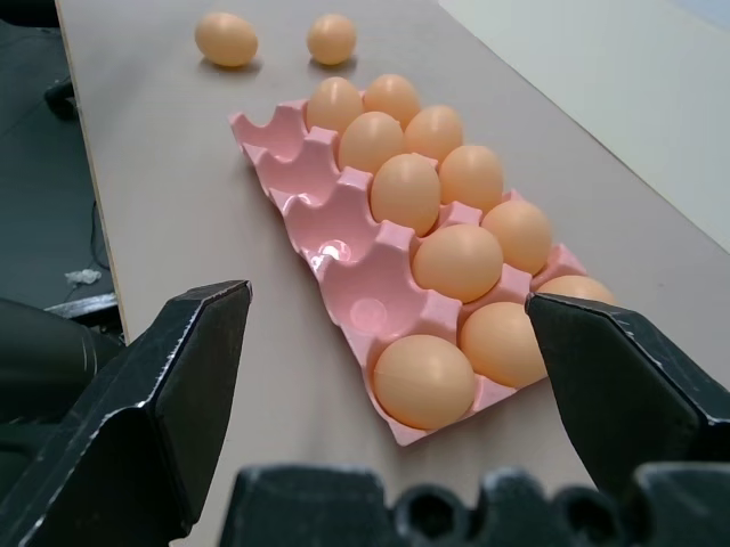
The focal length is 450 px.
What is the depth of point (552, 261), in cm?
24.0
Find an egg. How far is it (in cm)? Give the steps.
Location: (424, 382)
Edges: (383, 409), (464, 355)
Apparent size = sqrt((464 - 383)**2 + (409 - 355)**2) = 97 px
True size ~ 3.9 cm
Distance = focal length * true size / apparent size = 450 * 3.9 / 97 = 18.1 cm
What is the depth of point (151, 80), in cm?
36.3
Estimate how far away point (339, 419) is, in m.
0.201
